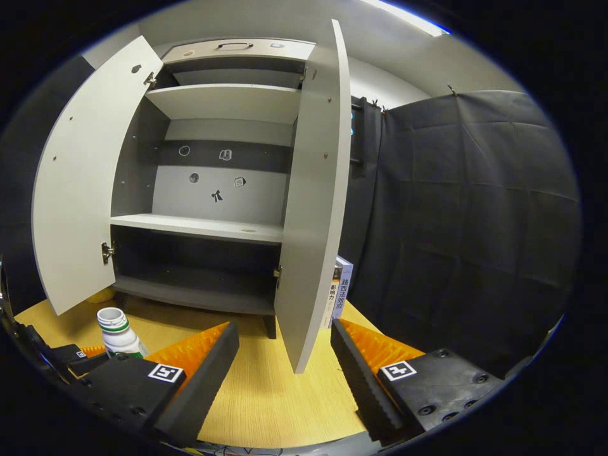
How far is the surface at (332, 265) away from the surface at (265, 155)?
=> About 22.5 in
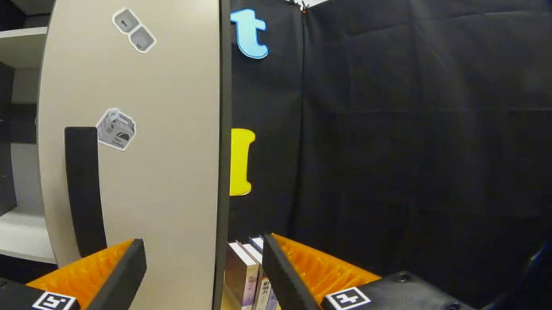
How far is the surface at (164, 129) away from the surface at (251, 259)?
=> About 17.9 in
